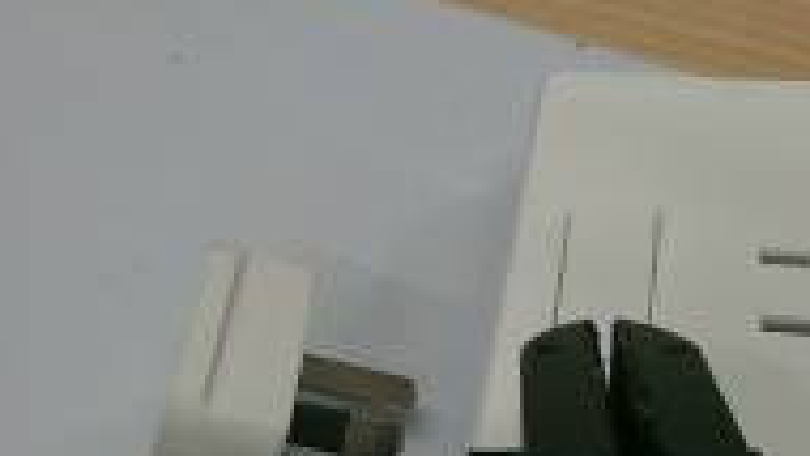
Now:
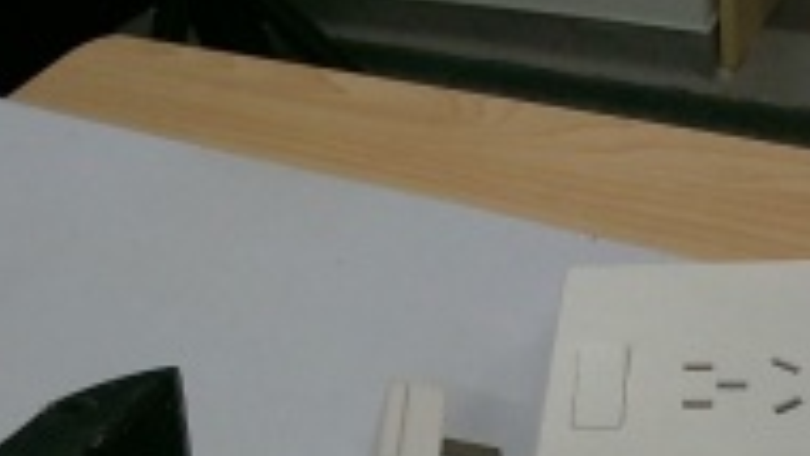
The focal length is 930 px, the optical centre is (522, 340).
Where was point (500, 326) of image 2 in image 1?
[426, 170]
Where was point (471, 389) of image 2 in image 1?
[368, 271]
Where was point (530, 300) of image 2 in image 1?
[477, 133]
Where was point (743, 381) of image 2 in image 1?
out of view
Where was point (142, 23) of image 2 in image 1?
out of view
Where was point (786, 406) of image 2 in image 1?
out of view
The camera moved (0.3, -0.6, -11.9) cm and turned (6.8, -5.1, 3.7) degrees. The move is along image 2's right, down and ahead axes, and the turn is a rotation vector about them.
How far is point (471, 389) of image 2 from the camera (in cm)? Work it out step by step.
Match in image 1: (368, 271)
Lens distortion: small
Without the rotation = (368, 271) rotated by (-6.8, 5.1, -3.7) degrees = (452, 389)
Parallax in x = 452 − 471 = -19 px
Pixels from centre = 452 − 522 = -70 px
Depth = (focal length × move right − pixels from centre × move ahead) ÷ parallax = (930 × 0.3 − (-70) × (-11.9)) ÷ (-19) = (279 − 833) ÷ (-19) = -554 ÷ (-19) = 29.2 cm
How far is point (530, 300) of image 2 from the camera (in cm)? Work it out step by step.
Match in image 1: (477, 133)
Lens distortion: small
Without the rotation = (477, 133) rotated by (-6.8, 5.1, -3.7) degrees = (550, 247)
Parallax in y = 247 − 300 = -53 px
Pixels from centre = 247 − 340 = -93 px
Depth = (focal length × move down − pixels from centre × move ahead) ÷ parallax = (930 × (-0.6) − (-93) × (-11.9)) ÷ (-53) = (-558 − 1106.7) ÷ (-53) = -1664.7 ÷ (-53) = 31.4 cm
